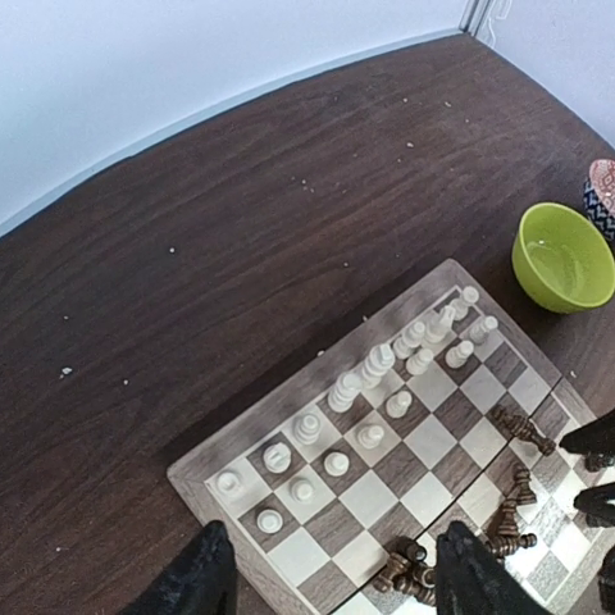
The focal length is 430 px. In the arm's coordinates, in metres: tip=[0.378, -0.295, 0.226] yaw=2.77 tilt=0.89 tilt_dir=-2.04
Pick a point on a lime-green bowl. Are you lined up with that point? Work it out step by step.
Lime-green bowl: pixel (564, 259)
Where the gripper would land if it went straight down: (301, 527)
Offset right in the picture ≈ 0.259 m
Offset up in the picture ≈ 0.242 m
Picture right, in the arm's axes = (cos(yaw), sin(yaw)) = (cos(2.77), sin(2.77)) = (-0.932, 0.363)
Picture up, in the arm's axes = (-sin(yaw), cos(yaw)) = (-0.363, -0.932)
Move = offset right × picture right + offset up × picture up = 0.259 × (-0.932, 0.363) + 0.242 × (-0.363, -0.932) = (-0.329, -0.132) m
Goal = tip + move = (0.378, -0.295) + (-0.329, -0.132) = (0.049, -0.427) m
Length of the move = √((-0.329)² + (-0.132)²) = 0.354 m
Lined up (within 0.02 m)? 0.354 ≥ 0.02, so no
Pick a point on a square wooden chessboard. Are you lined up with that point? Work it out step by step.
Square wooden chessboard: pixel (441, 467)
Where the gripper would land if it went straight down: (301, 527)
Offset right in the picture ≈ 0.097 m
Offset up in the picture ≈ 0.042 m
Picture right, in the arm's axes = (cos(yaw), sin(yaw)) = (cos(2.77), sin(2.77)) = (-0.932, 0.363)
Picture up, in the arm's axes = (-sin(yaw), cos(yaw)) = (-0.363, -0.932)
Move = offset right × picture right + offset up × picture up = 0.097 × (-0.932, 0.363) + 0.042 × (-0.363, -0.932) = (-0.106, -0.004) m
Goal = tip + move = (0.378, -0.295) + (-0.106, -0.004) = (0.272, -0.299) m
Length of the move = √((-0.106)² + (-0.004)²) = 0.106 m
Lined up (within 0.02 m)? 0.106 ≥ 0.02, so no
